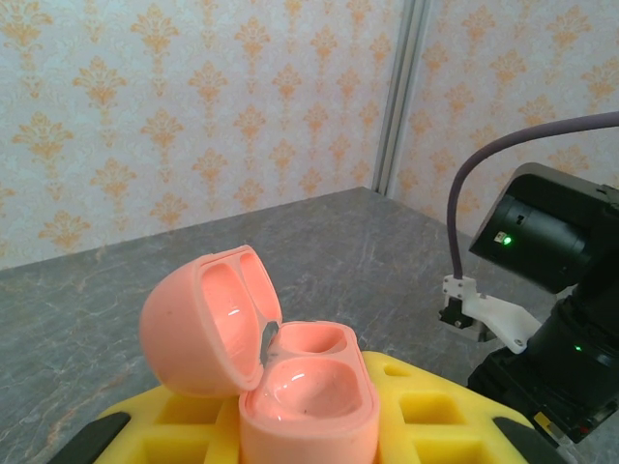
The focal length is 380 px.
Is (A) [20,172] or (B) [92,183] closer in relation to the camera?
(A) [20,172]

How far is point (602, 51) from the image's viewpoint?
0.535 meters

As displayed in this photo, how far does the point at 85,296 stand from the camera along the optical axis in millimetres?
444

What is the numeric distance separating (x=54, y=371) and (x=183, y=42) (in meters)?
0.418

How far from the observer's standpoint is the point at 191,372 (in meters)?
0.061

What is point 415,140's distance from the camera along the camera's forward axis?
804mm

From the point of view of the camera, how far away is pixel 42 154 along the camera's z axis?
0.453 metres

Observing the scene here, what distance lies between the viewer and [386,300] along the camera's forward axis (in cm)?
49.3

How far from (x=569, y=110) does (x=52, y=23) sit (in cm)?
70.4

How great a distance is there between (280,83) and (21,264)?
45.4 cm

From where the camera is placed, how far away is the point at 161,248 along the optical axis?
550 mm

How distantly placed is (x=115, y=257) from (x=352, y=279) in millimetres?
328

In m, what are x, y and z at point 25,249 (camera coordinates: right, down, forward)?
(-0.358, 0.022, 0.483)

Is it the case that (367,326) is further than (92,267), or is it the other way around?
(92,267)

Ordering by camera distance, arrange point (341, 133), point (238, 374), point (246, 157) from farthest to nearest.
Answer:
point (341, 133) > point (246, 157) > point (238, 374)

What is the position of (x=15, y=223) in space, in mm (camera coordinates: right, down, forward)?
(-357, -11, 465)

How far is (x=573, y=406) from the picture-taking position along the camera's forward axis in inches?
9.64

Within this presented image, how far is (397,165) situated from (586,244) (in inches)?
25.70

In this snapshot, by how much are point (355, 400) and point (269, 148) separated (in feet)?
2.067

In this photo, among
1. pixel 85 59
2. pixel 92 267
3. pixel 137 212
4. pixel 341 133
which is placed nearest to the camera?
pixel 85 59

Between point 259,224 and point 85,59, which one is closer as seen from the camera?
point 85,59

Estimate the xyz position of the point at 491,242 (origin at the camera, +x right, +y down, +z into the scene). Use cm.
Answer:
(11.8, 0.6, 24.0)

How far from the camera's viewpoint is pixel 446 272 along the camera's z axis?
0.569 m
